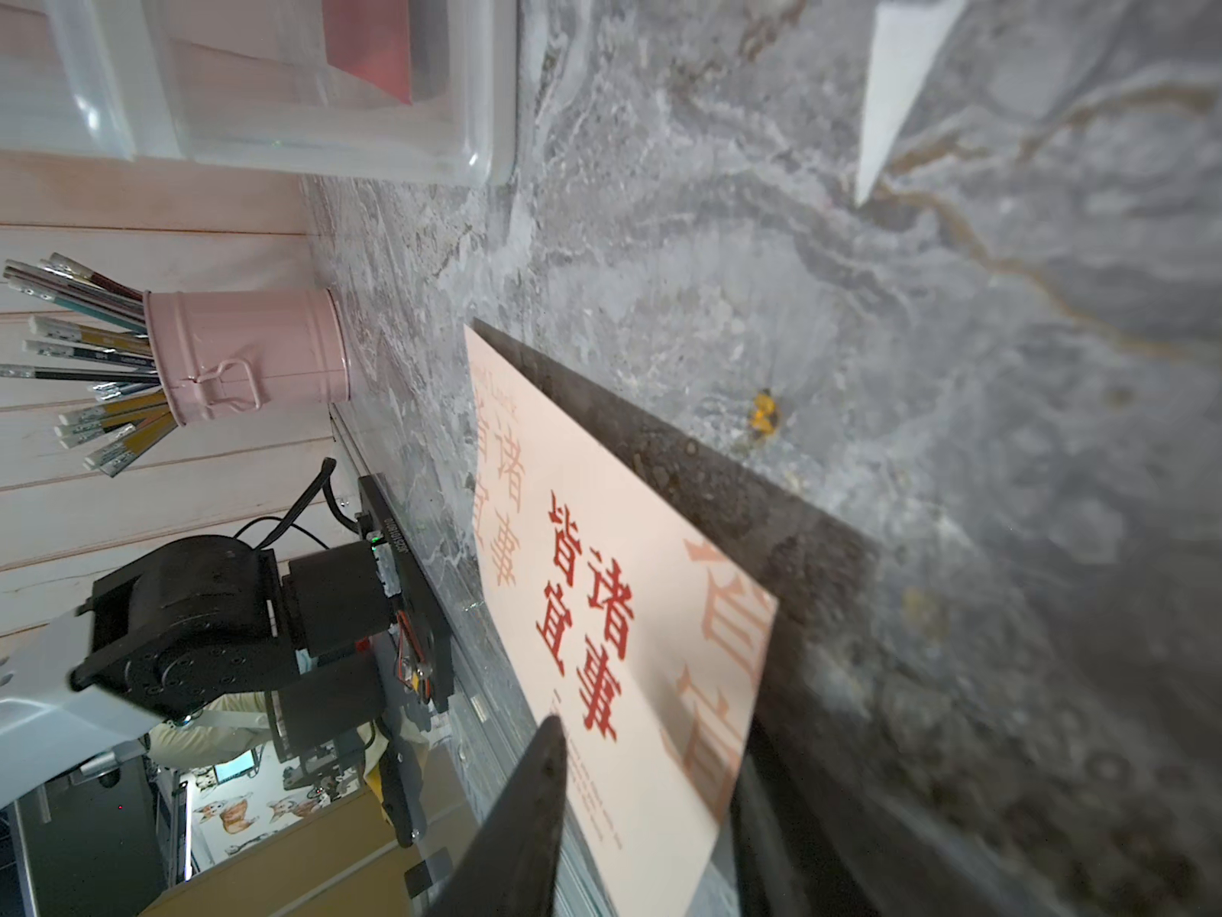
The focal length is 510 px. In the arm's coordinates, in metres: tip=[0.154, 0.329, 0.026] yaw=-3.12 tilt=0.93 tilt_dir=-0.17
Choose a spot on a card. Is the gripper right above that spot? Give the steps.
Card: at (622, 603)
Spot straight below the gripper: (668, 735)
Error right in the picture ≈ -0.019 m
Error up in the picture ≈ 0.016 m
Picture right, in the arm's axes = (cos(yaw), sin(yaw)) = (cos(-3.12), sin(-3.12)) = (-1.000, -0.022)
Picture up, in the arm's axes = (-sin(yaw), cos(yaw)) = (0.022, -1.000)
Move = error right · picture right + error up · picture up = -0.019 · (-1.000, -0.022) + 0.016 · (0.022, -1.000) = (0.019, -0.016) m
New position = tip + move = (0.154, 0.329) + (0.019, -0.016) = (0.173, 0.313) m
Distance to move = √(0.019² + (-0.016)²) = 0.025 m
Lined up (within 0.02 m)? 0.025 ≥ 0.02, so no
